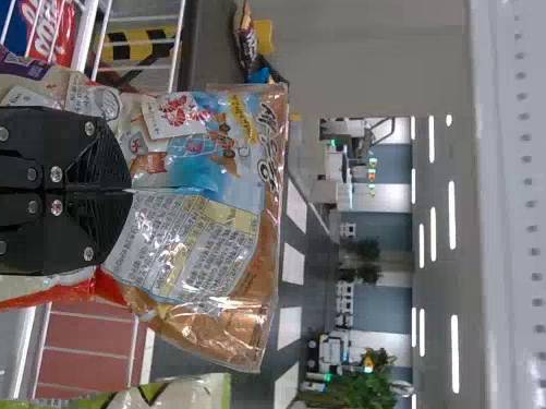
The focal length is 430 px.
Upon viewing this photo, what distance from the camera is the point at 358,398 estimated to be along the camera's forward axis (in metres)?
6.591

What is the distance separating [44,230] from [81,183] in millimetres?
22

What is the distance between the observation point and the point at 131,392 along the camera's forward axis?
10.61 inches

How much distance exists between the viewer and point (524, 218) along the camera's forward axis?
0.904 ft

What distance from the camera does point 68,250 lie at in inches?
5.25

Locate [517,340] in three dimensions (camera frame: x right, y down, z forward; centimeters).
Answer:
(14.9, 8.3, 26.3)

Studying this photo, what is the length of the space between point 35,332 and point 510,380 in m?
0.345

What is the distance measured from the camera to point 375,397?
21.569ft

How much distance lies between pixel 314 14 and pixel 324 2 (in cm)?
5.5

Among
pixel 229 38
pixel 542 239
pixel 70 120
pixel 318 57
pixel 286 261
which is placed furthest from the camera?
pixel 286 261

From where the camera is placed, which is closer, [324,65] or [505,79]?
[505,79]

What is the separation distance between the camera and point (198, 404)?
0.954 feet

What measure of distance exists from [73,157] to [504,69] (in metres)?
0.297

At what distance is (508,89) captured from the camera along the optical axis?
300mm

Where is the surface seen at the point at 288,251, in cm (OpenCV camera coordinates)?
(21.0, 64.0, 593.2)

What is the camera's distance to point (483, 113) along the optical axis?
0.980 feet

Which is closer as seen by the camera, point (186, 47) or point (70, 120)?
point (70, 120)

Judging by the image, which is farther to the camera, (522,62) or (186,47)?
(186,47)

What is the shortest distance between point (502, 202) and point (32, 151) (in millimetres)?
272

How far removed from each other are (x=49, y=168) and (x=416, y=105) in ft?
6.762

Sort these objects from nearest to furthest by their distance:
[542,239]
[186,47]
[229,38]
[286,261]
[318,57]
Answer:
[542,239]
[186,47]
[229,38]
[318,57]
[286,261]

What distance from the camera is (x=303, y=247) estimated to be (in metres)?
6.771

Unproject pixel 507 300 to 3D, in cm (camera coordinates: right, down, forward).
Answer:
(14.6, 6.0, 26.8)
